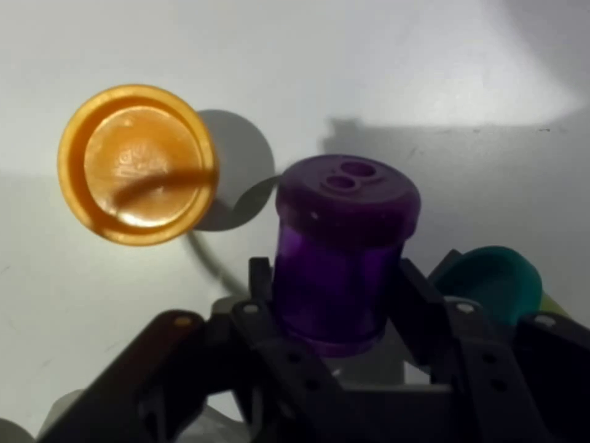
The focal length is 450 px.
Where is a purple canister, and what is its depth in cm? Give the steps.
Location: (349, 202)
Opposite edges: (278, 240), (394, 269)
Size in pixels = sqrt((394 - 278)**2 + (269 - 240)**2) = 120 px
Real size ~ 3.8 cm
Distance = focal length * real size / size in pixels = 450 * 3.8 / 120 = 14.2 cm
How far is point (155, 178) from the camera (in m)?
0.147
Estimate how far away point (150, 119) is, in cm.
14.4
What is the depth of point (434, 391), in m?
0.096
